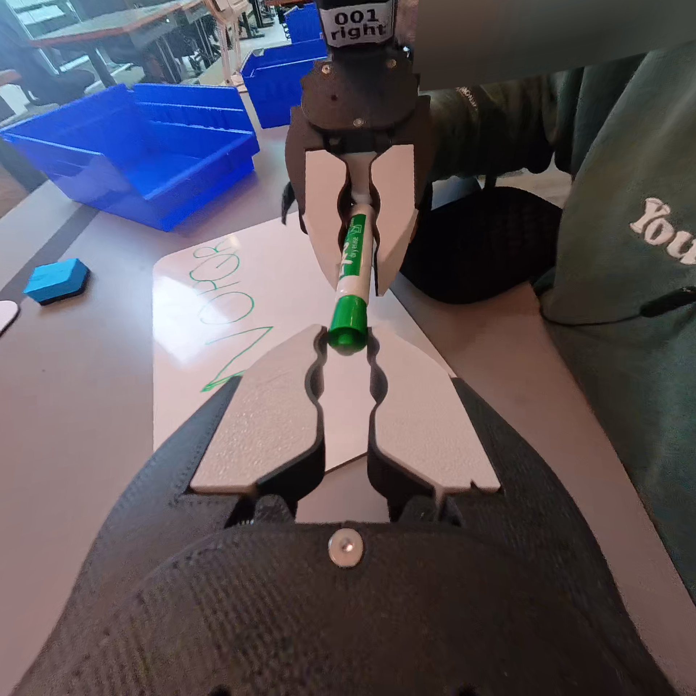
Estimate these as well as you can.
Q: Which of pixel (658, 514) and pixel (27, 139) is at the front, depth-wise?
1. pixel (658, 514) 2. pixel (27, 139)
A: 1
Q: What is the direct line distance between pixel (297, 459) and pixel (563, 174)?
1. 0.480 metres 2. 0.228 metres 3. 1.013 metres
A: 1
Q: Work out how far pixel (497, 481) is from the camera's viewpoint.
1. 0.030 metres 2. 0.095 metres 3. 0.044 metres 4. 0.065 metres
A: 4
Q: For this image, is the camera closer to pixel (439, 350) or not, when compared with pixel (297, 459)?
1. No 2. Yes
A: 1
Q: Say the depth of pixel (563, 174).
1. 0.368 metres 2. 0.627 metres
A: 1
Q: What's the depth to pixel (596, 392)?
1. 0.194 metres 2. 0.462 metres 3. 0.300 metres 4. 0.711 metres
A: 1
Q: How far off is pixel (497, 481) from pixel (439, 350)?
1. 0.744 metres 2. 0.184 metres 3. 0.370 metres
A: 2
